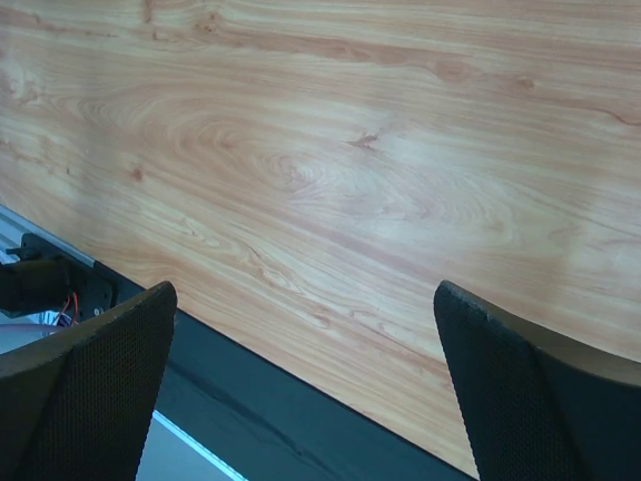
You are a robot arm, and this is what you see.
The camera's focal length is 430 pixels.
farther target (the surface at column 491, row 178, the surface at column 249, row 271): the surface at column 249, row 271
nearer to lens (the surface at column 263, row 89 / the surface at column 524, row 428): the surface at column 524, row 428
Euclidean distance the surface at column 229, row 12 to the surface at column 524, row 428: 389 mm
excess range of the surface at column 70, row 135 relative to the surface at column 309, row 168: 161 mm
